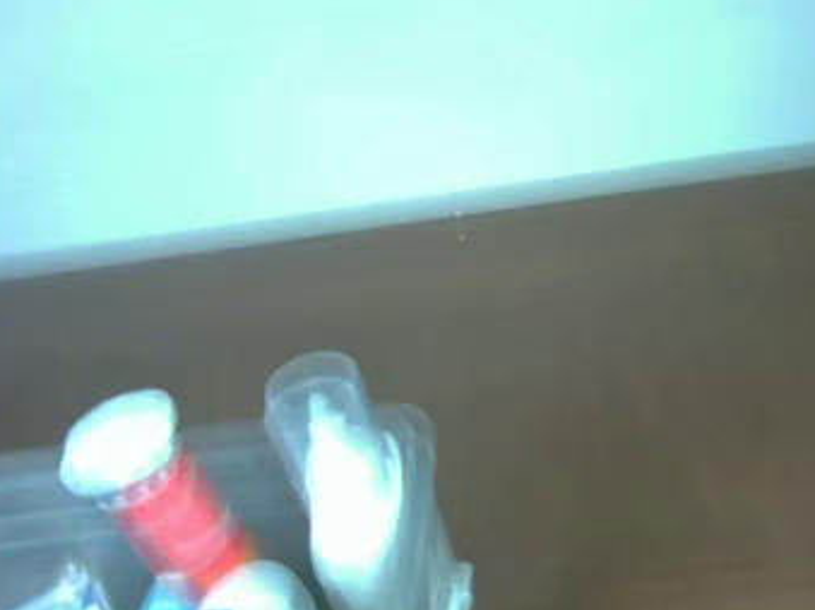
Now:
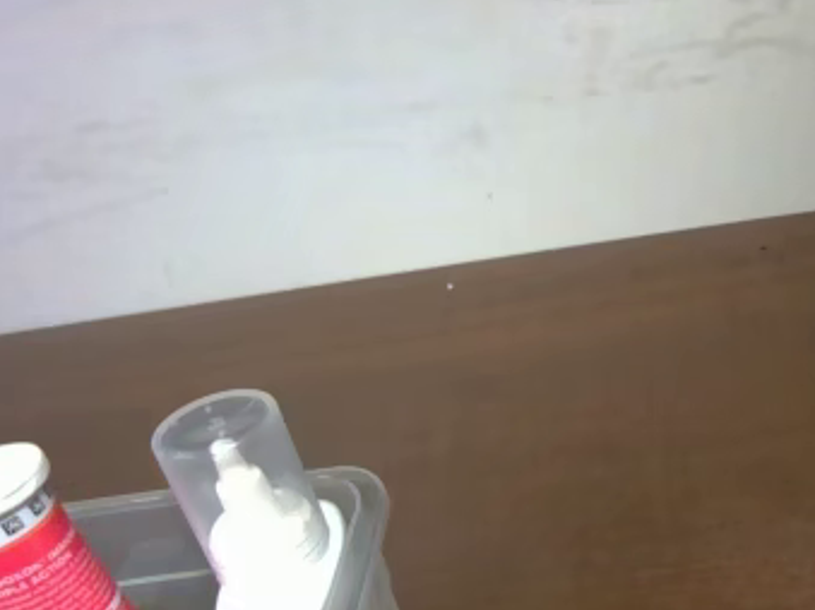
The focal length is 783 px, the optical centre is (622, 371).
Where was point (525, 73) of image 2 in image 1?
[527, 18]
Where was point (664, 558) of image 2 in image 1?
[654, 479]
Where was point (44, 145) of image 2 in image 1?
[65, 80]
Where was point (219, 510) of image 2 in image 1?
[310, 444]
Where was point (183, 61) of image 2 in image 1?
[199, 1]
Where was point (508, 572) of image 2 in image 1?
[522, 489]
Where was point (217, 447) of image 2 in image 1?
[312, 401]
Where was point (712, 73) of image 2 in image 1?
[706, 22]
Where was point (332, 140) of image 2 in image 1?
[343, 80]
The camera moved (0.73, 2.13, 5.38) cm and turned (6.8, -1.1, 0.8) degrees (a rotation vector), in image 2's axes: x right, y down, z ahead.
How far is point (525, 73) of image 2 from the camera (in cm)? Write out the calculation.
Match in image 1: (527, 18)
Lens distortion: small
With the camera's turn undone = (527, 18) rotated by (-6.8, 1.1, -0.8) degrees = (542, 126)
Shift in y = 126 - 73 = 53 px
Pixels from centre = 126 - 371 = -245 px
Depth = (focal length * move down - pixels from centre * move ahead) / shift = (783 * 2.13 - (-245) * 5.38) / 53 = (1667.79 - (-1318.1)) / 53 = 2985.89 / 53 = 56.3 cm
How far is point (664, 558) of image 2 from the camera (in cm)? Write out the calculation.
Match in image 1: (654, 479)
Lens distortion: small
With the camera's turn undone = (654, 479) rotated by (-6.8, 1.1, -0.8) degrees = (672, 575)
Shift in y = 575 - 558 = 17 px
Pixels from centre = 575 - 371 = 204 px
Depth = (focal length * move down - pixels from centre * move ahead) / shift = (783 * 2.13 - 204 * 5.38) / 17 = (1667.79 - 1097.52) / 17 = 570.27 / 17 = 33.5 cm
